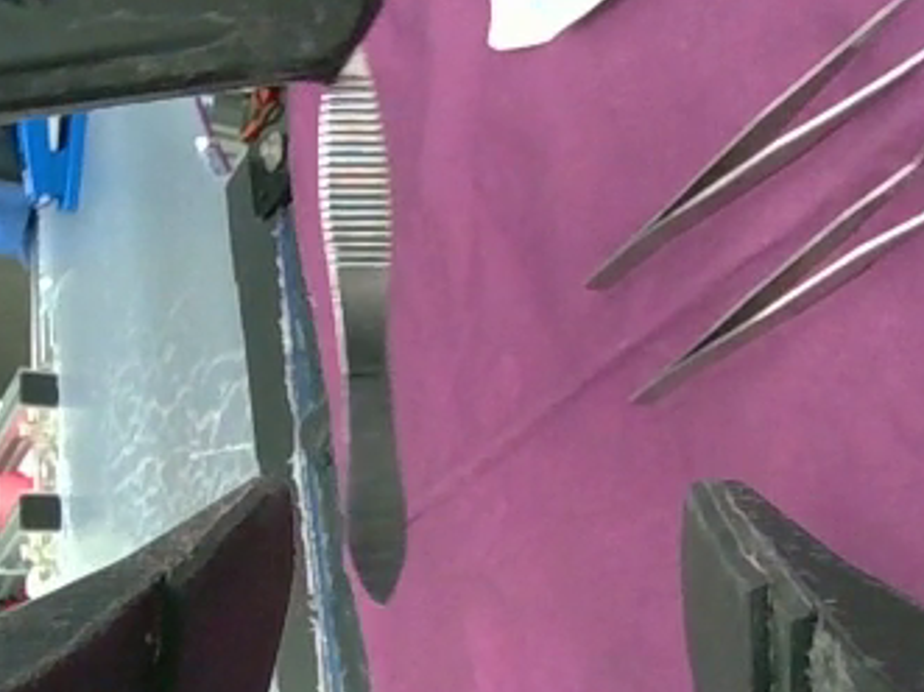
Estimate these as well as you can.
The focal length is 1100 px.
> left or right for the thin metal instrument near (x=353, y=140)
Left.
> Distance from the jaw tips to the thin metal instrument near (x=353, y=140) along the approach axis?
About 2.6 cm.
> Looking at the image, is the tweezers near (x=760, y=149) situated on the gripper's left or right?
Right.
